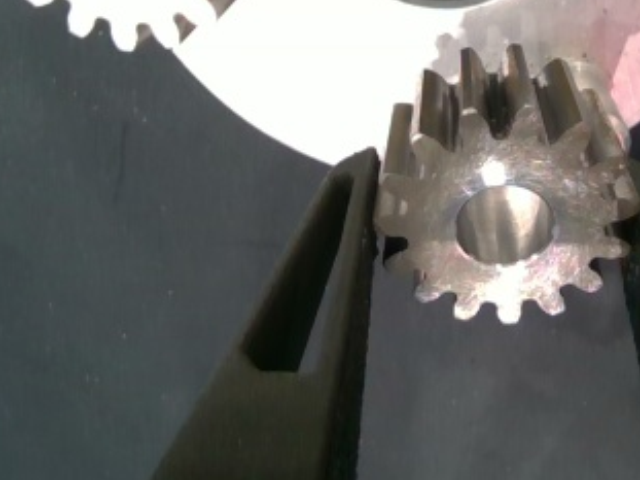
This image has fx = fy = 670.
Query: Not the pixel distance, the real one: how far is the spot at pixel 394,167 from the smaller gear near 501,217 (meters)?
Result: around 0.021 m
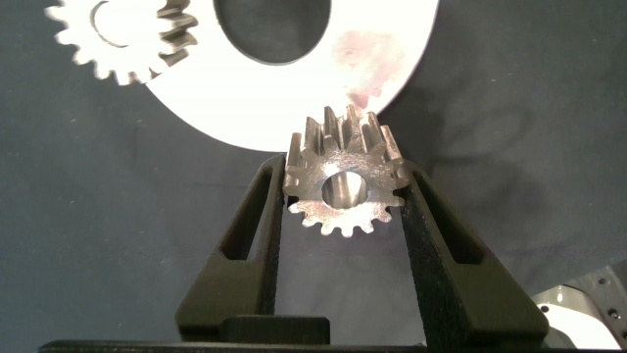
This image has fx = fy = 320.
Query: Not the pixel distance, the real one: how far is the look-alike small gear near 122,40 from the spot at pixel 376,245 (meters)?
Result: around 0.175 m
